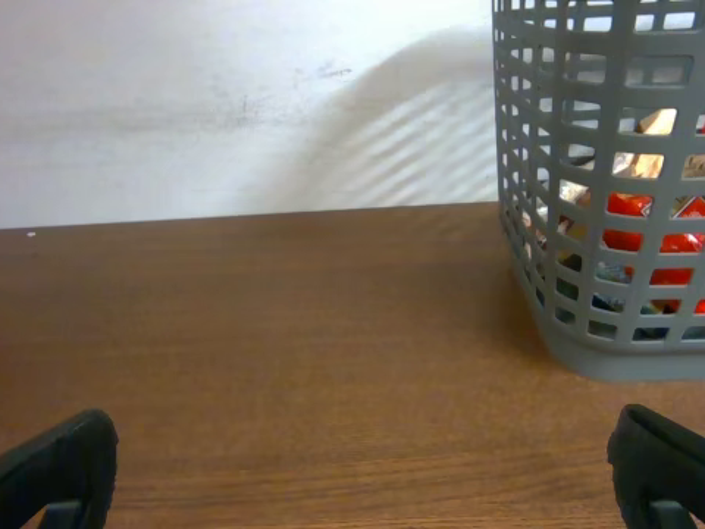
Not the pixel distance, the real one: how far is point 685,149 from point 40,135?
0.668 meters.

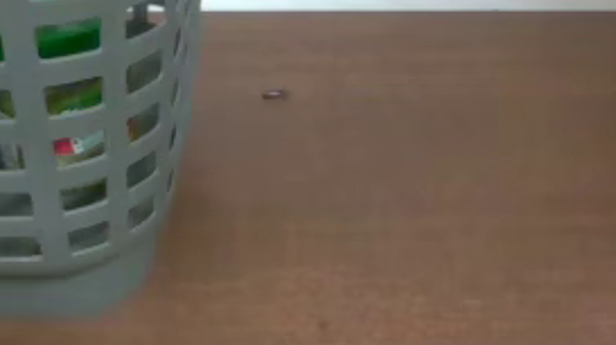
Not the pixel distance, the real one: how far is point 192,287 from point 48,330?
0.066 meters.

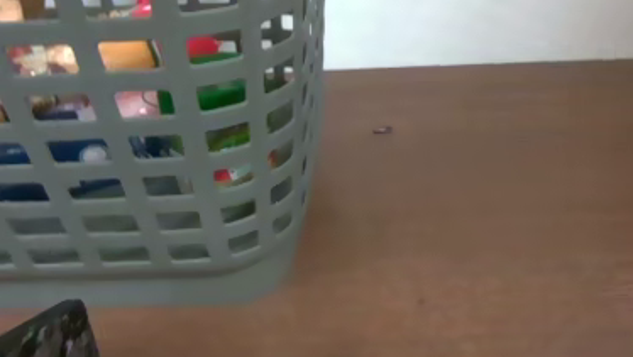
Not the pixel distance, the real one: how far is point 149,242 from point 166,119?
0.082 meters.

